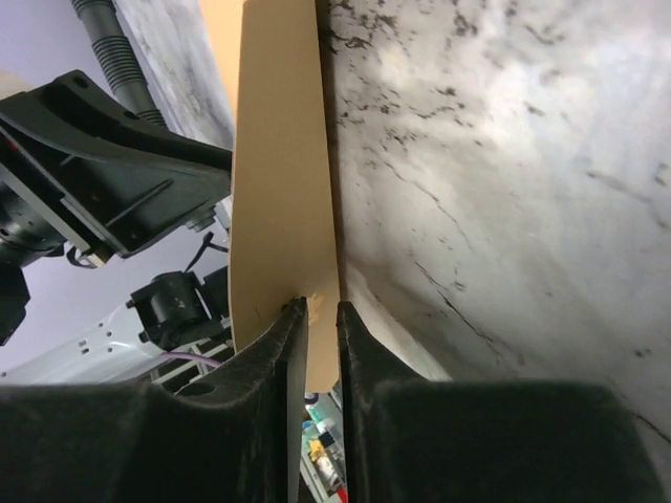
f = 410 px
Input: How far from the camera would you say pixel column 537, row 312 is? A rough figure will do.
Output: ~7 cm
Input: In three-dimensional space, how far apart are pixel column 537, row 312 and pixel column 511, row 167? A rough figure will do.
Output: ~3 cm
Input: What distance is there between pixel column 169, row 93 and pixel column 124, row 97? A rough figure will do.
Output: ~9 cm
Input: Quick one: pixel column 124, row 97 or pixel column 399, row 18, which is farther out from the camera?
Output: Pixel column 124, row 97
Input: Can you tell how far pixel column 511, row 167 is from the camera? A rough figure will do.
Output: ~6 cm
